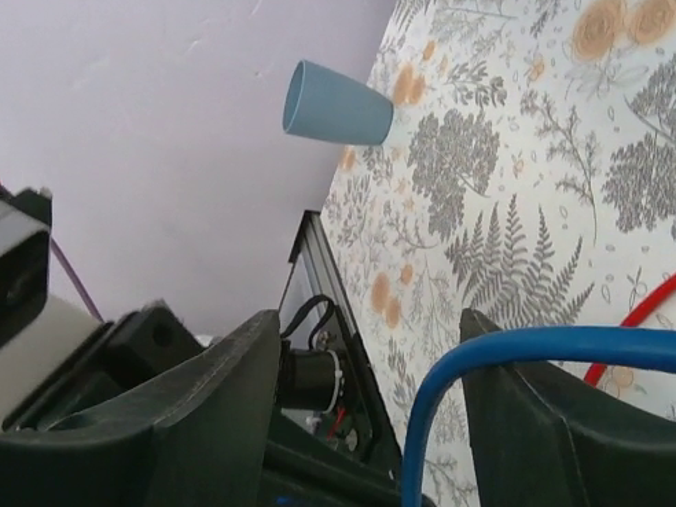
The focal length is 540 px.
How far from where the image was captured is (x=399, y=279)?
0.49 m

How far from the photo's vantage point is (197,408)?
82 millimetres

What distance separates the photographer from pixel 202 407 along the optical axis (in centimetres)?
8.4

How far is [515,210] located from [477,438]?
25.4 centimetres

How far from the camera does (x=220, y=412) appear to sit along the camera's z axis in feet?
0.30

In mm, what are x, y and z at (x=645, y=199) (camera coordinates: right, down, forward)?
(150, -26, 252)

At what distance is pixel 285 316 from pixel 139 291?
0.22 m

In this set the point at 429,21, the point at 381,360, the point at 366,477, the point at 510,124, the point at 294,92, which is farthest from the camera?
the point at 294,92

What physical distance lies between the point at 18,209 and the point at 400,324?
1.168 feet

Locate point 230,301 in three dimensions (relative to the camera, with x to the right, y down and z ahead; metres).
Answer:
(-0.170, 0.076, 0.873)

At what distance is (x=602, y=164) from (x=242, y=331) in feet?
0.78

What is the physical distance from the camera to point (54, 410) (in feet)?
0.52

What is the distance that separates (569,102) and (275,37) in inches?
17.86

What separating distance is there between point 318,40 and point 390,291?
0.36 metres

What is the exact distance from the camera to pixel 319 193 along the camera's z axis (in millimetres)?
797

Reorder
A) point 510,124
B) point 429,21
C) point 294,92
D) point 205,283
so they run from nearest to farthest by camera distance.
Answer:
point 510,124, point 429,21, point 294,92, point 205,283

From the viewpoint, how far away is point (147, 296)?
839 mm

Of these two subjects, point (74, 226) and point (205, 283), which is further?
point (205, 283)

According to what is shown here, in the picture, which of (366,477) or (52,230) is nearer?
(366,477)

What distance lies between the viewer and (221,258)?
828 mm

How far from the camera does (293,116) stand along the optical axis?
536 millimetres

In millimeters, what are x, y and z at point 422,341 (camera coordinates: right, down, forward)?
(69, 71, 433)

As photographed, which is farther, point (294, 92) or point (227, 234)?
point (227, 234)
